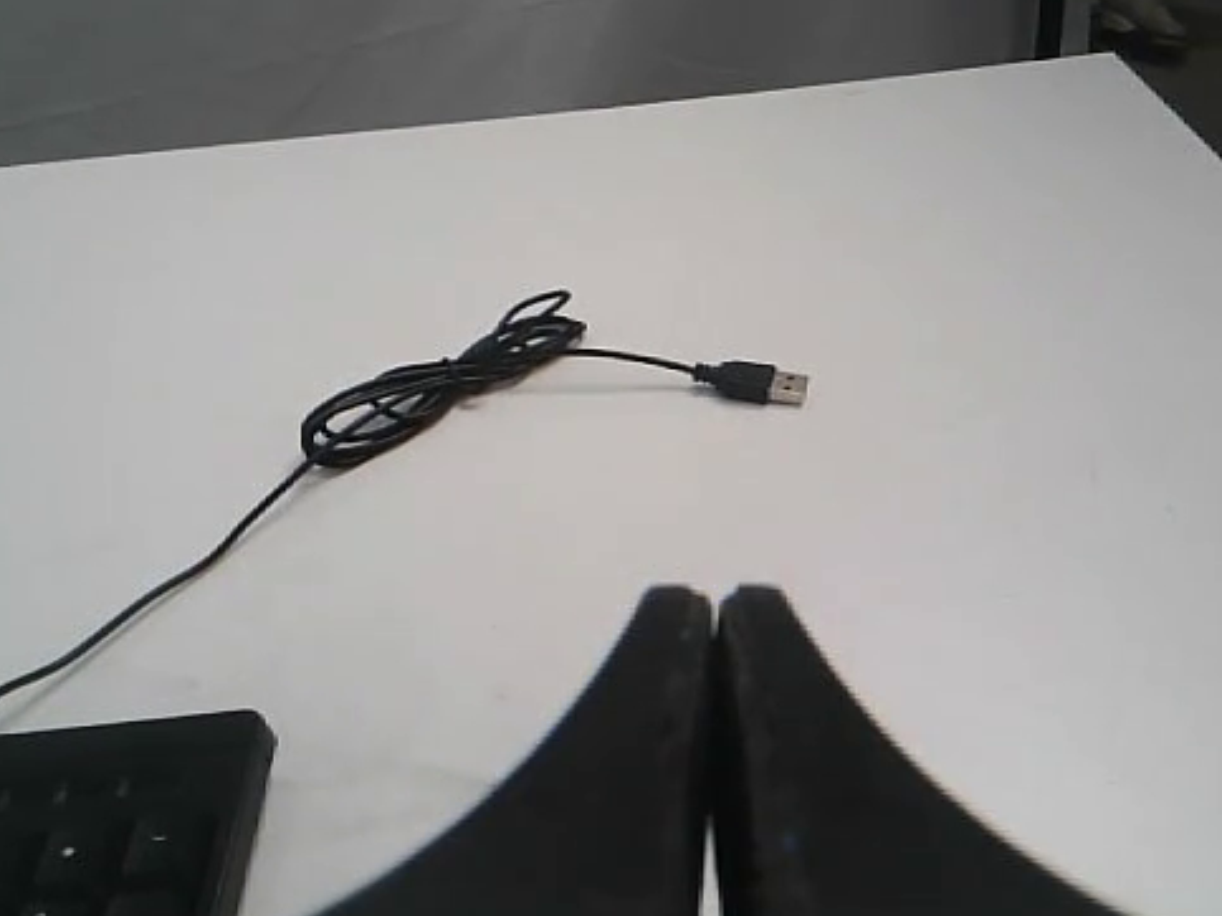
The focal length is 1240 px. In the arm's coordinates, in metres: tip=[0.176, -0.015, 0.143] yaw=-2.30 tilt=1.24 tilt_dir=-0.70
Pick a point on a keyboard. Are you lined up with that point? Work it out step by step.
Keyboard: pixel (67, 861)
Where the gripper would land if it went straight down: below the image
Offset right in the image ≈ -0.141 m
Offset up in the image ≈ 0.071 m
Image right, in the arm's axes = (cos(yaw), sin(yaw)) = (cos(-2.30), sin(-2.30)) = (-0.666, -0.746)
Image up, in the arm's axes = (-sin(yaw), cos(yaw)) = (0.746, -0.666)
Move = offset right * image right + offset up * image up = -0.141 * (-0.666, -0.746) + 0.071 * (0.746, -0.666) = (0.147, 0.058) m
New position = tip + move = (0.176, -0.015) + (0.147, 0.058) = (0.323, 0.043) m
Distance to move = sqrt(0.147^2 + 0.058^2) = 0.158 m
Lined up (within 0.02 m)? 0.158 >= 0.02, so no
